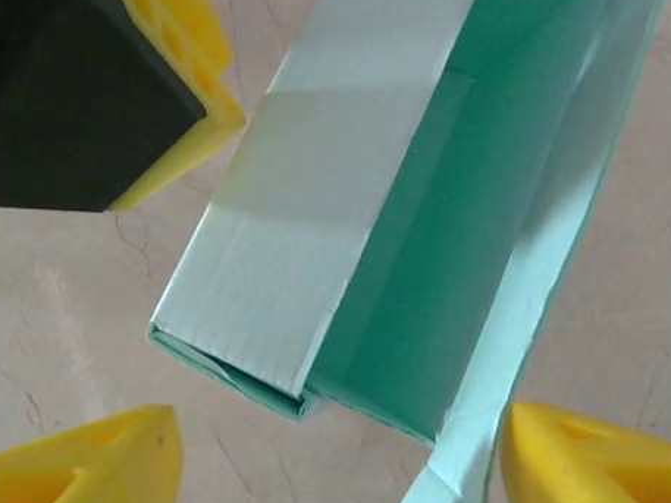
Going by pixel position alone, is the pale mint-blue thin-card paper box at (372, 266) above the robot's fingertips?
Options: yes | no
yes

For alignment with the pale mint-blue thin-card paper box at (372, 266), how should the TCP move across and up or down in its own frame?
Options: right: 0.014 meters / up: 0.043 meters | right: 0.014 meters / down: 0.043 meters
right: 0.014 meters / down: 0.043 meters

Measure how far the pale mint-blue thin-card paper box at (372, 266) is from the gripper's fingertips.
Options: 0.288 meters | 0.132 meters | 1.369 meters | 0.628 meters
0.132 meters

